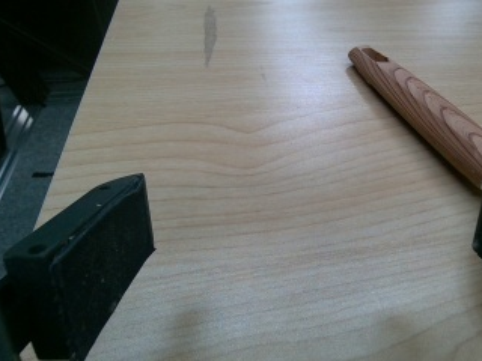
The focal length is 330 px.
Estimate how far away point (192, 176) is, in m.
0.150
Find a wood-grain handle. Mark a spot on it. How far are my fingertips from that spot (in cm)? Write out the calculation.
Where the fingertips would meet: pixel (307, 186), depth ≈ 11.2 cm
Wood-grain handle: pixel (461, 140), depth ≈ 14.3 cm
Ahead = object depth − fingertip depth = 14.3 − 11.2 = 3.1 cm
Right of the fingertips ≈ 7.0 cm
Down from the fingertips ≈ -2.0 cm
Straight-line distance = √(ahead² + right² + down²) = √(3.1² + 7.0² + (-2.0)²) = 7.9 cm
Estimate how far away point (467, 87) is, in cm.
20.0
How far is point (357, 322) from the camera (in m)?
0.110
